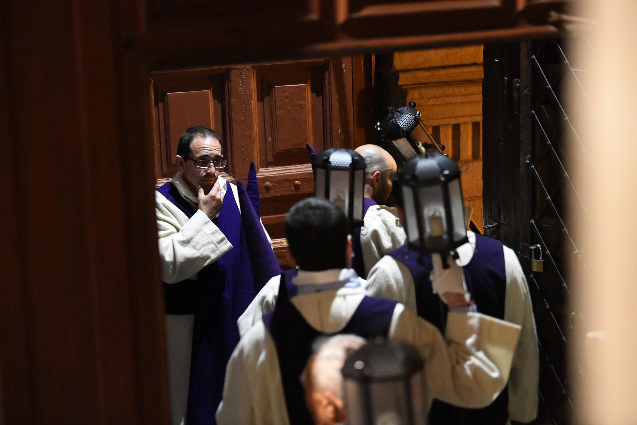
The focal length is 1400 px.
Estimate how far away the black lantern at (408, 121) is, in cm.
634.8
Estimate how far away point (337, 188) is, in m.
4.480
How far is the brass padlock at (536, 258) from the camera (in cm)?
584.0
